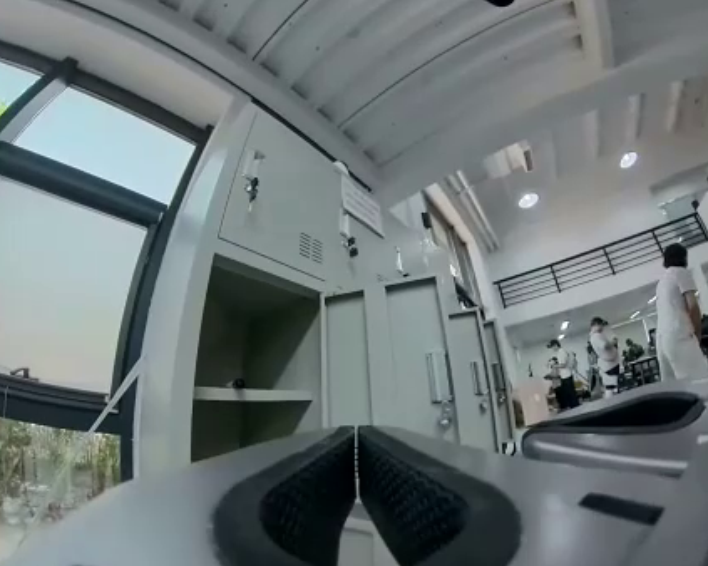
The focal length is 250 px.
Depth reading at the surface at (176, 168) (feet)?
3.6 ft
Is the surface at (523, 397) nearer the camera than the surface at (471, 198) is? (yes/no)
yes
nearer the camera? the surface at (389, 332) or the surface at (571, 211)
the surface at (389, 332)
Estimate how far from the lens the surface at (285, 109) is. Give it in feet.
4.4 ft
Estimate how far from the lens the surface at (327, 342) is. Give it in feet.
1.6 ft
